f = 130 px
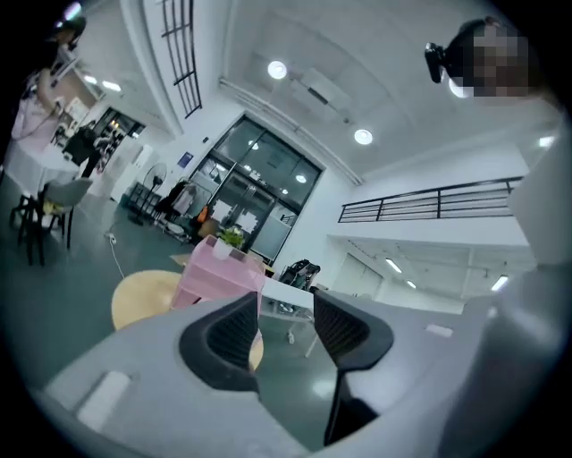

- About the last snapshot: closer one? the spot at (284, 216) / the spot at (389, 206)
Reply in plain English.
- That's the spot at (389, 206).
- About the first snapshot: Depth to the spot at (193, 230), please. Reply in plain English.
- Its depth is about 3.24 m.
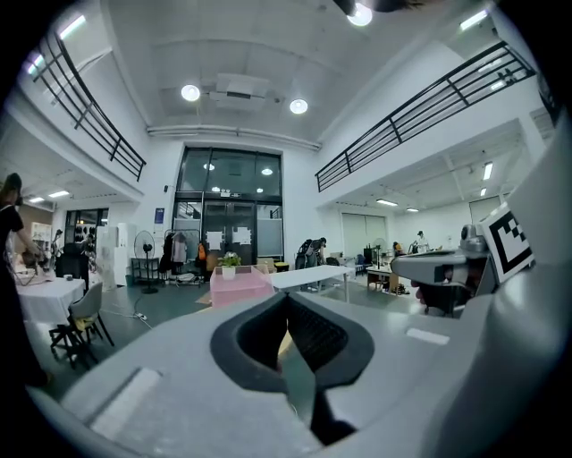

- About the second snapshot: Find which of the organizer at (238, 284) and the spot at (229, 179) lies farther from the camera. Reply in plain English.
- Farther: the spot at (229, 179)
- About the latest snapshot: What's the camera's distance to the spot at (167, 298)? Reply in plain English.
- The spot at (167, 298) sits about 2.04 m away.
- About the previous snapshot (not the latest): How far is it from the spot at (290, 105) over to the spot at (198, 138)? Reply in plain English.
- Straight line: 2.92 m.
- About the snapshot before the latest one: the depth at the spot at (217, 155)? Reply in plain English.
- That's 3.56 m.
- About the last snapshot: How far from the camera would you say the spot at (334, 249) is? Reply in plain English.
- It's roughly 4.75 m from the lens.
